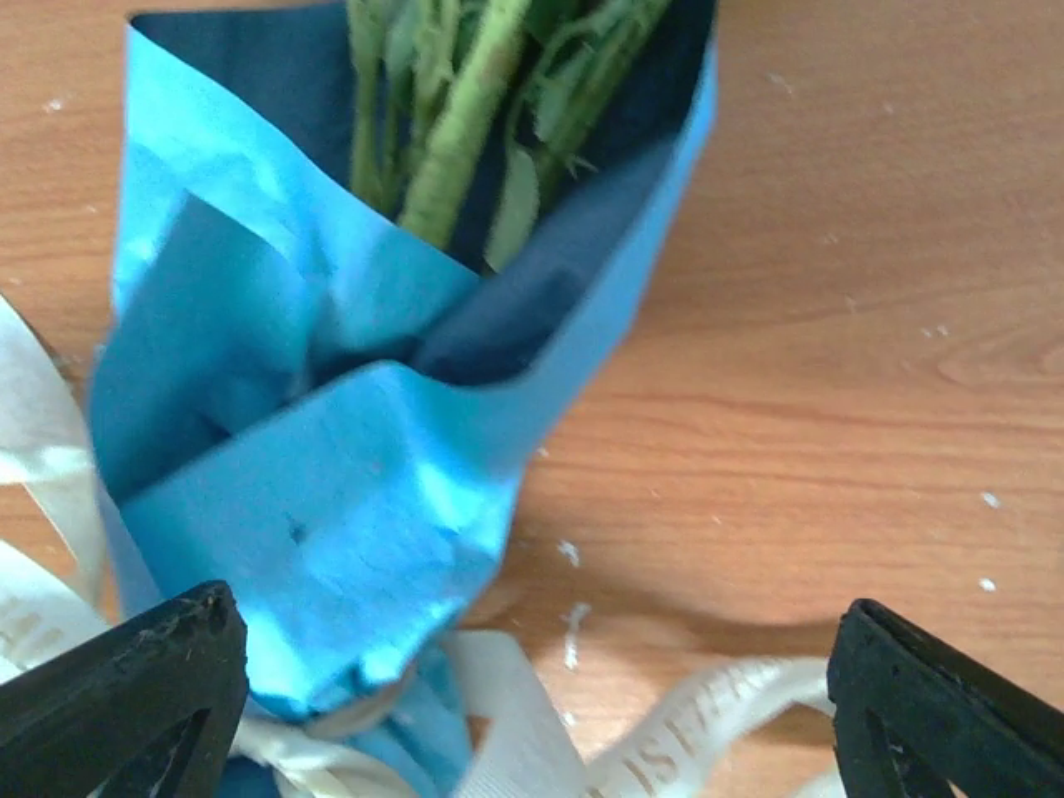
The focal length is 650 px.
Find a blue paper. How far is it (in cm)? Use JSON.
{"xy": [323, 406], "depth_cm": 13.2}
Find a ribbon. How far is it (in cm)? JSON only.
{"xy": [667, 757], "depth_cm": 14.4}
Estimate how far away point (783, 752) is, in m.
0.180
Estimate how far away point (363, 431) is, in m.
0.137
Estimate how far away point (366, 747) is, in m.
0.140
